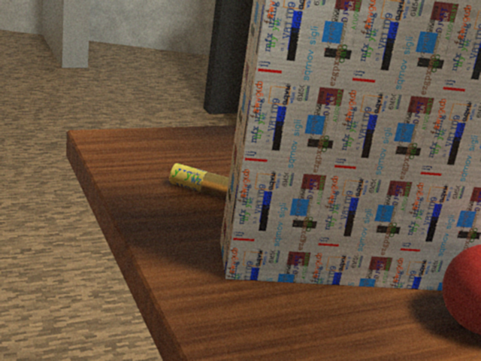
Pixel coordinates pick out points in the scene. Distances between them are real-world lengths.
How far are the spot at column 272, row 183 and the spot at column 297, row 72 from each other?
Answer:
7.7 cm.
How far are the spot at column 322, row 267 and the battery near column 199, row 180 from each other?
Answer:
15.2 cm.
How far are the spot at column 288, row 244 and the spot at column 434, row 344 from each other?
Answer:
11.6 cm.
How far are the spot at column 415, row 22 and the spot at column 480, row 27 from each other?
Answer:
4.1 cm.
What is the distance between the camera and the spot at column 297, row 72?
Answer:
43.2 cm.
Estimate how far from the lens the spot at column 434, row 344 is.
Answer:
45.8 cm.
